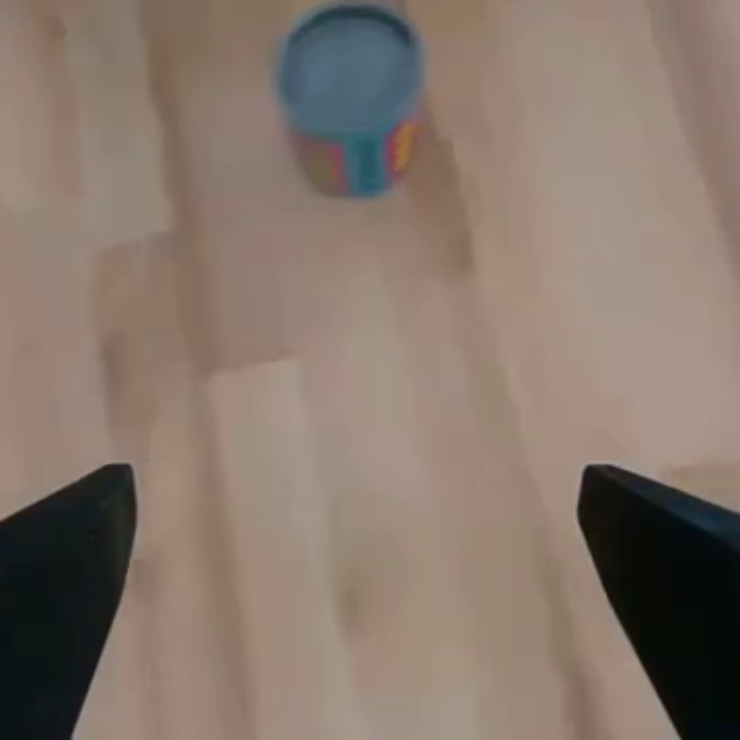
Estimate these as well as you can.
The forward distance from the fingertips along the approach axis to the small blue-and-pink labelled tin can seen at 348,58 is 21.8 centimeters.
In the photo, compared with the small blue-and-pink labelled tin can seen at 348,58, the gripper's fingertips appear lower.
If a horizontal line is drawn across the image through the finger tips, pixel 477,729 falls below it.
